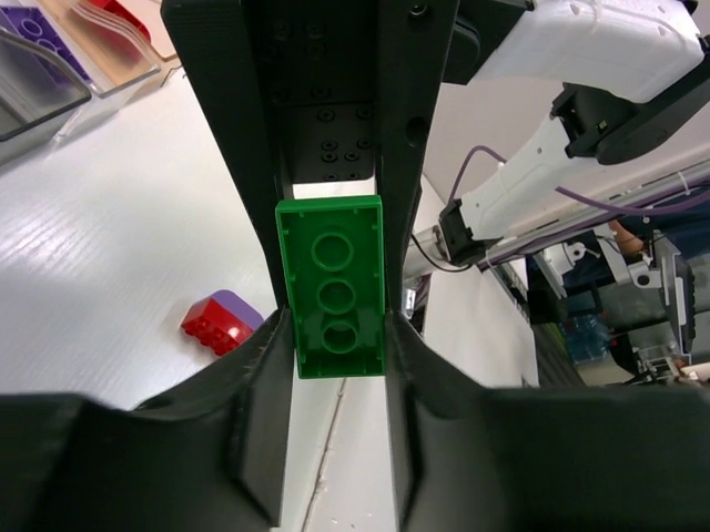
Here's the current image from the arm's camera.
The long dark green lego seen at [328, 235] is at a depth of 13.4 cm.
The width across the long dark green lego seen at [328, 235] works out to 3.1 cm.
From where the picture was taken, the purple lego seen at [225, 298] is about 37.1 cm away.
